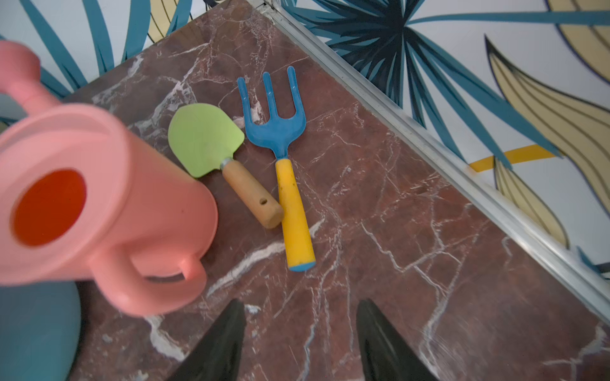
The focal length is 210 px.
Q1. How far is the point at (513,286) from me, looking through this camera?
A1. Maybe 191 millimetres.

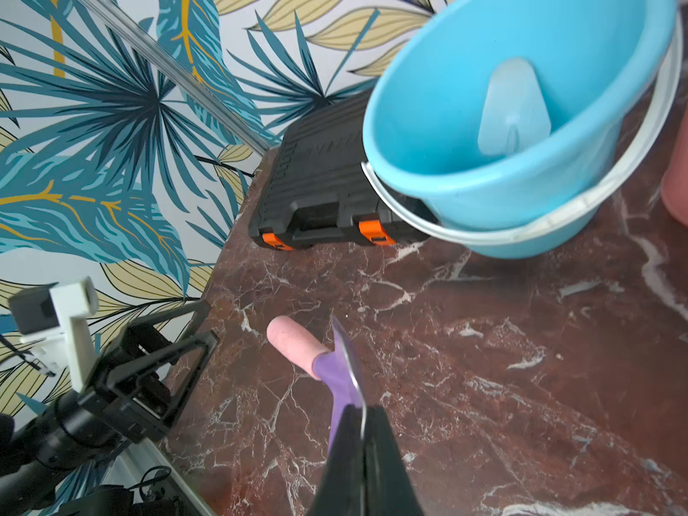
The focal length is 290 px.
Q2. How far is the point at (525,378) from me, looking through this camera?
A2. Maybe 274 millimetres.

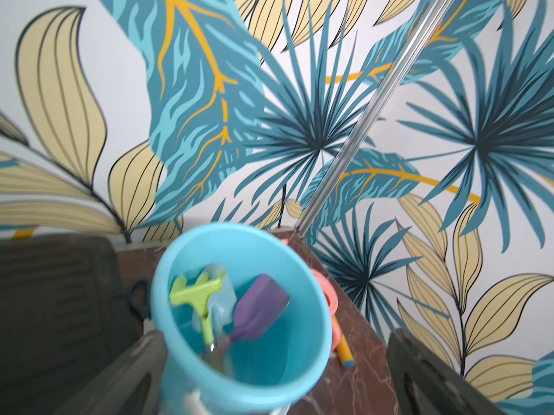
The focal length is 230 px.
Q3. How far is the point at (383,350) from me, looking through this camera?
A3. Maybe 565 millimetres.

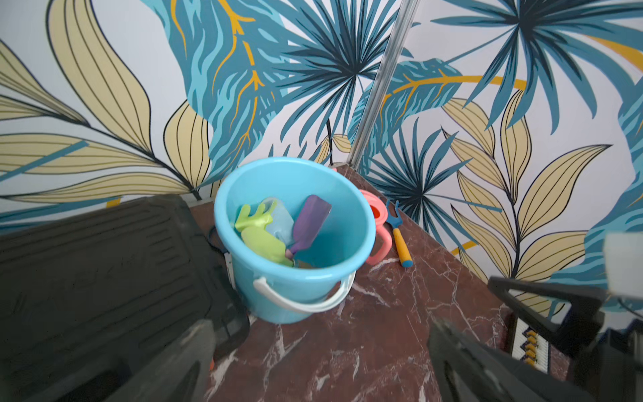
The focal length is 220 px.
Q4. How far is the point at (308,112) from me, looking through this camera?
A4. Maybe 599 millimetres.

